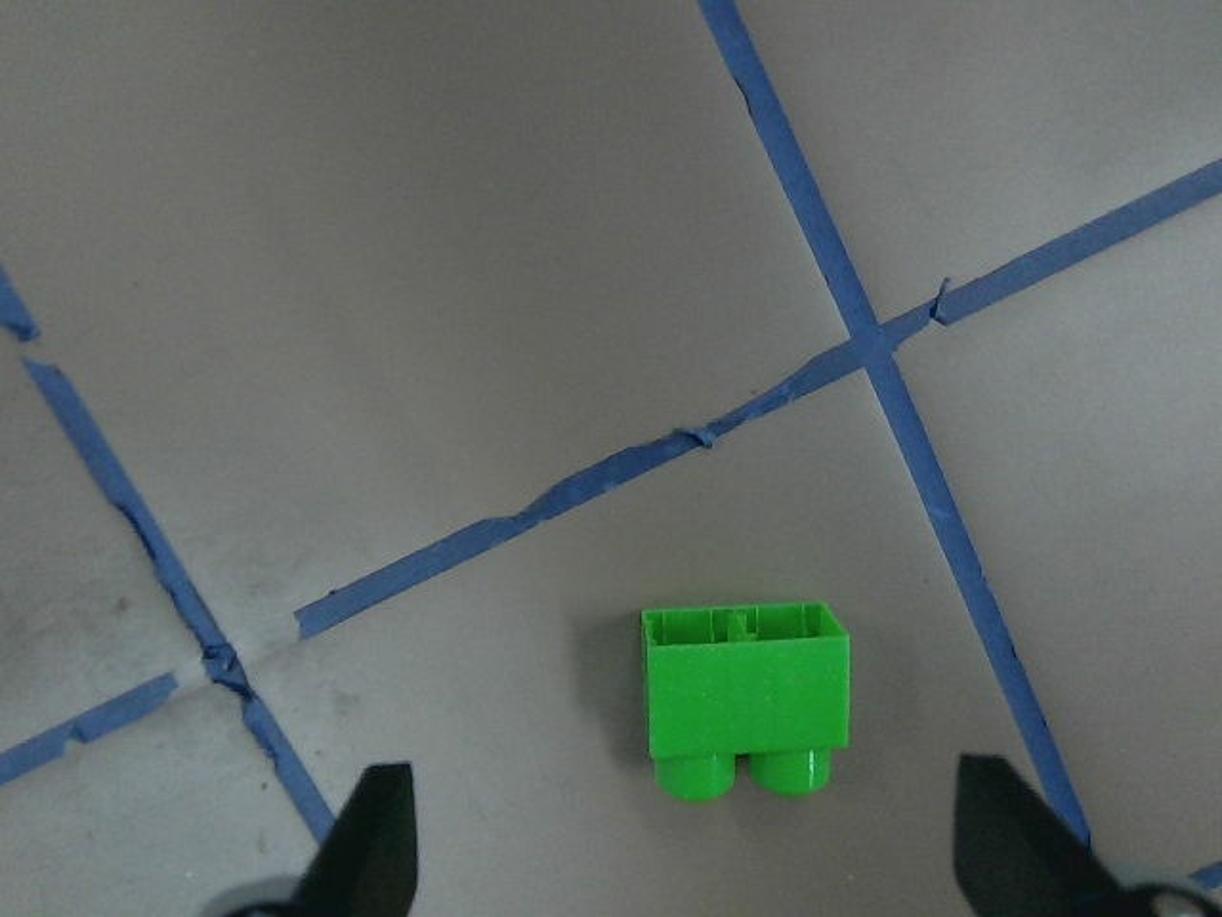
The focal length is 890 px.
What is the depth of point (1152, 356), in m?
0.292
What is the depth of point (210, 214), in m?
0.271
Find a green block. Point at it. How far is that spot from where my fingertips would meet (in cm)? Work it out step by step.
Where the fingertips would meet: pixel (680, 778), depth ≈ 16.0 cm
Green block: pixel (749, 679), depth ≈ 27.1 cm
Forward = object depth - fingertip depth = 27.1 - 16.0 = 11.1 cm
Right of the fingertips ≈ 2.9 cm
Down from the fingertips ≈ 1.0 cm
Total distance = √(forward² + right² + down²) = √(11.1² + 2.9² + 1.0²) = 11.5 cm
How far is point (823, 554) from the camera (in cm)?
30.0
